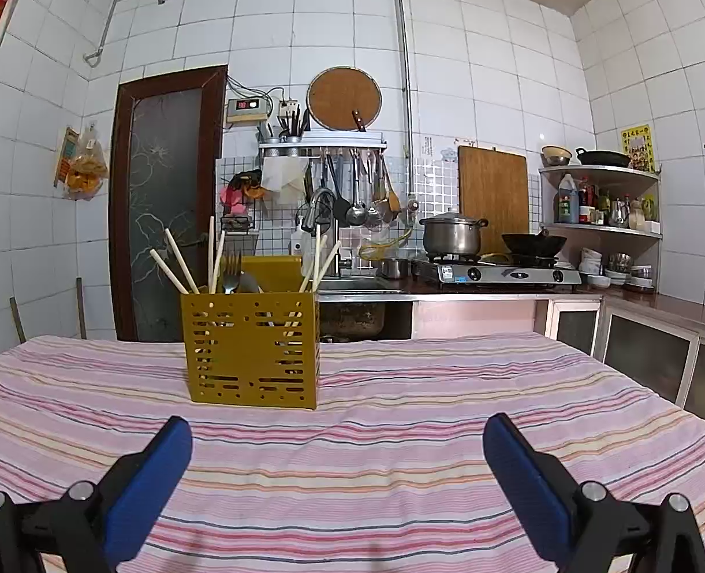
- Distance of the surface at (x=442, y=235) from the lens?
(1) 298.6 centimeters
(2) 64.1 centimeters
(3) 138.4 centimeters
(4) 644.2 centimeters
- 3
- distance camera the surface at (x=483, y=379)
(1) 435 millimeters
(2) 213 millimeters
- 1
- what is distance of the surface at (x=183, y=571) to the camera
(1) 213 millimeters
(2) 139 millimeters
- 2
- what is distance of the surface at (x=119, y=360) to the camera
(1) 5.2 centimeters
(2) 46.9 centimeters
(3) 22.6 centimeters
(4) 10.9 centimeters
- 2
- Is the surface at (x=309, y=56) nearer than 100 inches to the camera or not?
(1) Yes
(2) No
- 1
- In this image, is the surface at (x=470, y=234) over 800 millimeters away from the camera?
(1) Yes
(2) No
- 1
